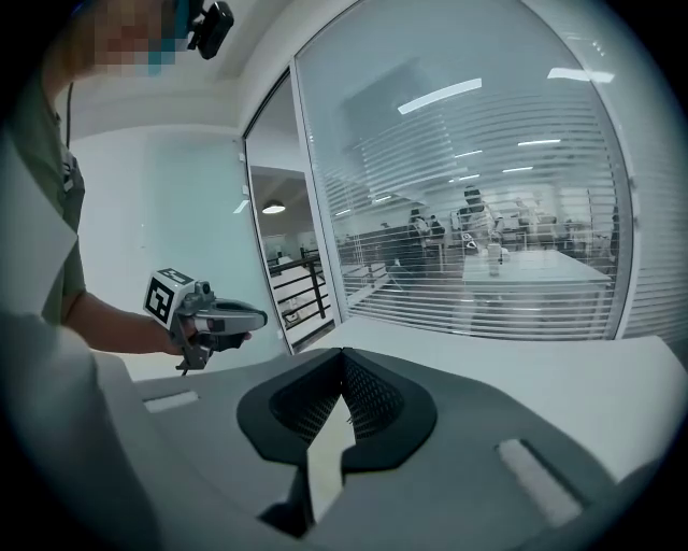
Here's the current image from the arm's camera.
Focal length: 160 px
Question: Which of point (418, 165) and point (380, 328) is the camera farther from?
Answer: point (380, 328)

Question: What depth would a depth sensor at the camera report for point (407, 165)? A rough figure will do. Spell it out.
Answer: forty-five centimetres

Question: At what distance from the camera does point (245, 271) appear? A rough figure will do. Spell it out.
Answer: one hundred thirty-one centimetres

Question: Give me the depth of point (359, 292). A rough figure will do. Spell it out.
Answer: seventy centimetres

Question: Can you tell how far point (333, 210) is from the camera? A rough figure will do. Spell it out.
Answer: sixty-nine centimetres

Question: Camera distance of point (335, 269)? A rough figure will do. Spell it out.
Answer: seventy-five centimetres

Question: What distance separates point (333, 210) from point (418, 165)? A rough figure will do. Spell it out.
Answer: thirty-nine centimetres

